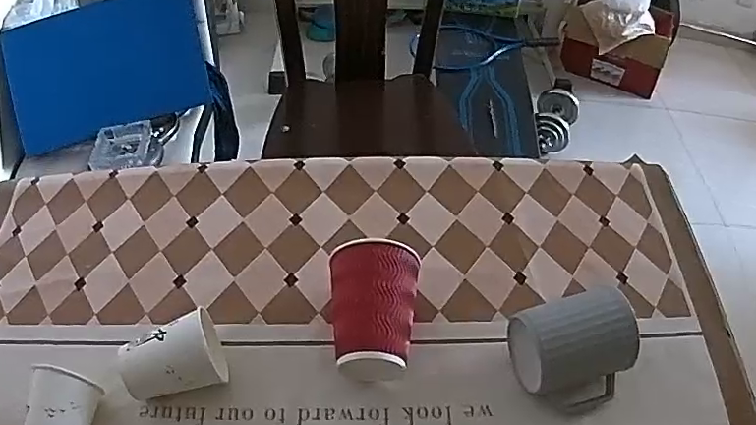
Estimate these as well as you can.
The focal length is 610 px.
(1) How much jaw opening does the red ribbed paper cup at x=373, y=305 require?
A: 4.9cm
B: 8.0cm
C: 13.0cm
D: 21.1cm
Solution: B
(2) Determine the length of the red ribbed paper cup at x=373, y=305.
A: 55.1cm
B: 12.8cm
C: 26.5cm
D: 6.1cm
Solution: B
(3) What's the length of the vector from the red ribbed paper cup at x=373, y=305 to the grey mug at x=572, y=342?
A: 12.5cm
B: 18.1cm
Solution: B
